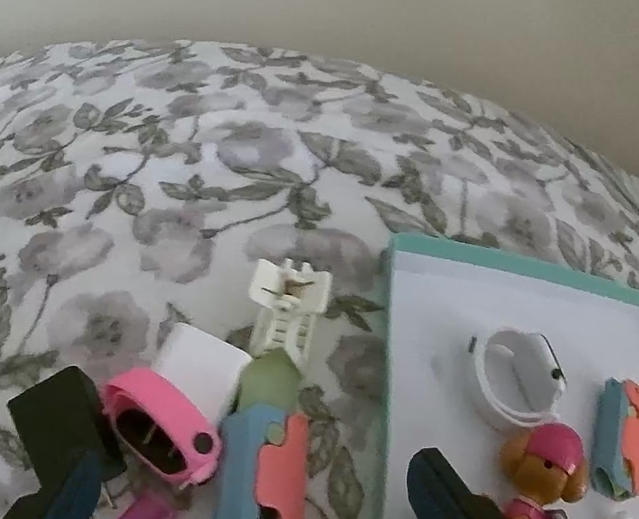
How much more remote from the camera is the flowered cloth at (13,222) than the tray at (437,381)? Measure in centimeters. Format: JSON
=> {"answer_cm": 3.6}
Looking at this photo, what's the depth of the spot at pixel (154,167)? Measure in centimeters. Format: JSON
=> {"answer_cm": 28.8}
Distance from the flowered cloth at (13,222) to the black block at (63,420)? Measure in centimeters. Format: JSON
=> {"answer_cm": 18.2}
